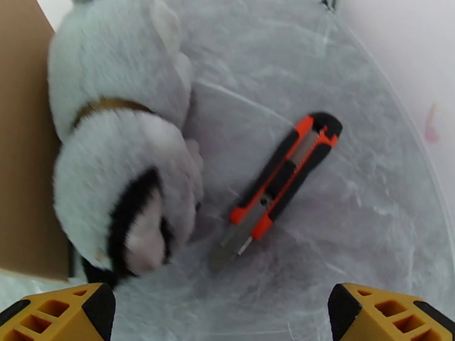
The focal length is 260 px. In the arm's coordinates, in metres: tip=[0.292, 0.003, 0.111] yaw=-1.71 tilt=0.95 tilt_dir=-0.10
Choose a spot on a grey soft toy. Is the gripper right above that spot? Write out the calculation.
Grey soft toy: at (128, 191)
Spot straight below the gripper: (231, 298)
Offset right in the image ≈ -0.048 m
Offset up in the image ≈ 0.051 m
Image right, in the arm's axes = (cos(yaw), sin(yaw)) = (cos(-1.71), sin(-1.71)) = (-0.139, -0.990)
Image up, in the arm's axes = (-sin(yaw), cos(yaw)) = (0.990, -0.139)
Move = offset right × image right + offset up × image up = -0.048 × (-0.139, -0.990) + 0.051 × (0.990, -0.139) = (0.057, 0.040) m
Goal = tip + move = (0.292, 0.003) + (0.057, 0.040) = (0.349, 0.043) m
Length of the move = √(0.057² + 0.040²) = 0.070 m
Lined up (within 0.02 m)? 0.070 ≥ 0.02, so no
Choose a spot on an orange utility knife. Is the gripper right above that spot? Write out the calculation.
Orange utility knife: at (303, 149)
Spot straight below the gripper: (231, 298)
Offset right in the image ≈ 0.066 m
Offset up in the image ≈ 0.119 m
Image right, in the arm's axes = (cos(yaw), sin(yaw)) = (cos(-1.71), sin(-1.71)) = (-0.139, -0.990)
Image up, in the arm's axes = (-sin(yaw), cos(yaw)) = (0.990, -0.139)
Move = offset right × image right + offset up × image up = 0.066 × (-0.139, -0.990) + 0.119 × (0.990, -0.139) = (0.109, -0.082) m
Goal = tip + move = (0.292, 0.003) + (0.109, -0.082) = (0.401, -0.079) m
Length of the move = √(0.109² + (-0.082)²) = 0.136 m
Lined up (within 0.02 m)? 0.136 ≥ 0.02, so no
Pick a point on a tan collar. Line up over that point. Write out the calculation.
Tan collar: at (105, 103)
Spot straight below the gripper: (231, 298)
Offset right in the image ≈ -0.073 m
Offset up in the image ≈ 0.108 m
Image right, in the arm's axes = (cos(yaw), sin(yaw)) = (cos(-1.71), sin(-1.71)) = (-0.139, -0.990)
Image up, in the arm's axes = (-sin(yaw), cos(yaw)) = (0.990, -0.139)
Move = offset right × image right + offset up × image up = -0.073 × (-0.139, -0.990) + 0.108 × (0.990, -0.139) = (0.117, 0.057) m
Goal = tip + move = (0.292, 0.003) + (0.117, 0.057) = (0.409, 0.060) m
Length of the move = √(0.117² + 0.057²) = 0.130 m
Already lined up (within 0.02 m)? 0.130 ≥ 0.02, so no
